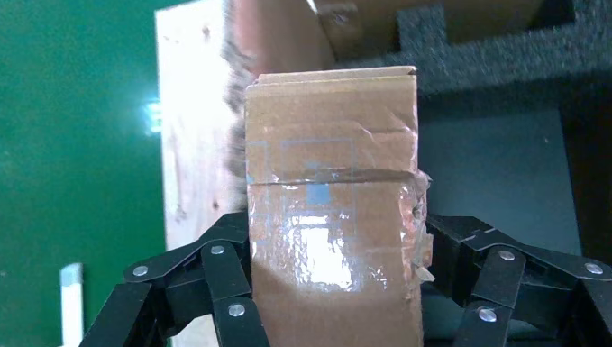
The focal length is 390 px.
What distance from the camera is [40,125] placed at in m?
0.474

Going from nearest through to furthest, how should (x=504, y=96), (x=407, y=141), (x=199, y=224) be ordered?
1. (x=407, y=141)
2. (x=504, y=96)
3. (x=199, y=224)

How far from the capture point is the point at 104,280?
0.442 m

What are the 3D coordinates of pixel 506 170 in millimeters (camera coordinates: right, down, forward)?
(177, -2, 344)

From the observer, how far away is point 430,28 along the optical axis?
293 millimetres

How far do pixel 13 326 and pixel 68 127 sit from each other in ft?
0.832

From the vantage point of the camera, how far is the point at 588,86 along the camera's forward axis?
0.289 meters

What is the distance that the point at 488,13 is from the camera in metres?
0.326

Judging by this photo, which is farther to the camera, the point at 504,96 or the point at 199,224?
the point at 199,224

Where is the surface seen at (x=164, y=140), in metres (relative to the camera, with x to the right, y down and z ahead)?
(-0.154, -0.036, 0.431)

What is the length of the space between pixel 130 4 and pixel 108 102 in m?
0.114

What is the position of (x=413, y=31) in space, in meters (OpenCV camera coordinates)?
(0.080, -0.106, 0.296)

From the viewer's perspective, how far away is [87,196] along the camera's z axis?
1.483 feet

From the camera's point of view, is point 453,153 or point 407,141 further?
point 453,153

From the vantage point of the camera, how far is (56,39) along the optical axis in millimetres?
474

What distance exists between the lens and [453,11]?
0.321 meters

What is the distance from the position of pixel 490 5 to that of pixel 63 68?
0.463m

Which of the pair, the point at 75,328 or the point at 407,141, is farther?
the point at 75,328

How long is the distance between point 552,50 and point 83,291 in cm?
51.3

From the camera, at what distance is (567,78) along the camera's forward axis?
0.897ft

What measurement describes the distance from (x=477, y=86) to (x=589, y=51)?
73 mm

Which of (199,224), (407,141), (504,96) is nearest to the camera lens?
(407,141)

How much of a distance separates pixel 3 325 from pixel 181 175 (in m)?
0.308
